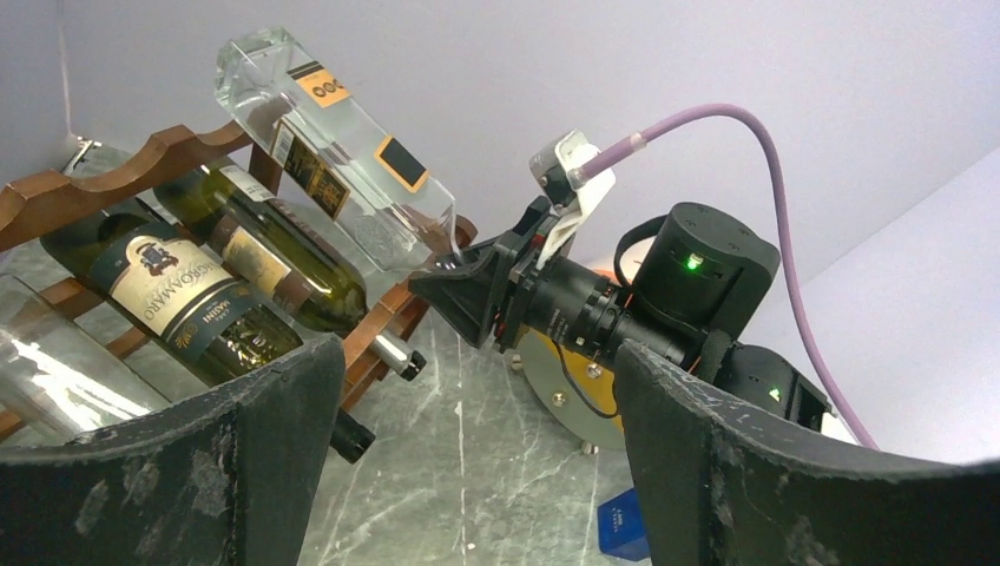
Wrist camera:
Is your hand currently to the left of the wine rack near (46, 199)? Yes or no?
no

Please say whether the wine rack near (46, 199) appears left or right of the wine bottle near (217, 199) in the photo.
left

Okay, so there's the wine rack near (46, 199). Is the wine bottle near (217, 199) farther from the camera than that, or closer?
farther

